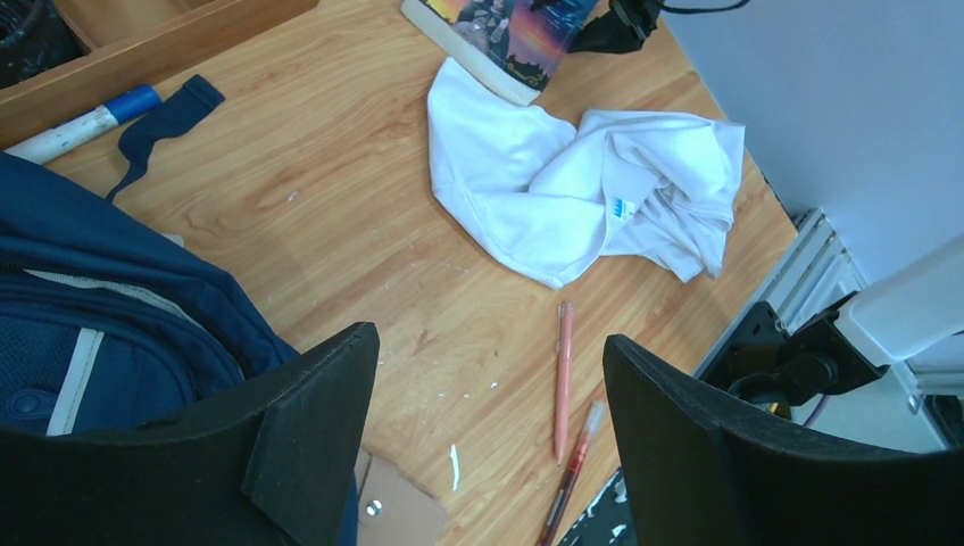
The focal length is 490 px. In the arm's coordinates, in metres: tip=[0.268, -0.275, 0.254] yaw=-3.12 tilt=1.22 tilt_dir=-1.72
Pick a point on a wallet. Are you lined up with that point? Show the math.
Wallet: at (402, 518)
Where the gripper would land if lowered vertically: (350, 390)
Gap right in the picture ≈ 0.042 m
Gap up in the picture ≈ -0.085 m
Picture right, in the arm's axes = (cos(yaw), sin(yaw)) = (cos(-3.12), sin(-3.12)) = (-1.000, -0.022)
Picture up, in the arm's axes = (-sin(yaw), cos(yaw)) = (0.022, -1.000)
Move = gap right * picture right + gap up * picture up = 0.042 * (-1.000, -0.022) + (-0.085) * (0.022, -1.000) = (-0.044, 0.084) m
Target = tip + move = (0.268, -0.275) + (-0.044, 0.084) = (0.224, -0.191) m
Distance to move = sqrt((-0.044)^2 + 0.084^2) = 0.095 m
Lined up (within 0.02 m)? 0.095 >= 0.02, so no
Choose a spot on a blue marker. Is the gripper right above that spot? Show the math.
Blue marker: at (41, 148)
Where the gripper would land if lowered vertically: (350, 390)
Gap right in the picture ≈ -0.204 m
Gap up in the picture ≈ 0.131 m
Picture right, in the arm's axes = (cos(yaw), sin(yaw)) = (cos(-3.12), sin(-3.12)) = (-1.000, -0.022)
Picture up, in the arm's axes = (-sin(yaw), cos(yaw)) = (0.022, -1.000)
Move = gap right * picture right + gap up * picture up = -0.204 * (-1.000, -0.022) + 0.131 * (0.022, -1.000) = (0.207, -0.127) m
Target = tip + move = (0.268, -0.275) + (0.207, -0.127) = (0.475, -0.402) m
Distance to move = sqrt(0.207^2 + (-0.127)^2) = 0.243 m
Lined up (within 0.02 m)? 0.243 >= 0.02, so no
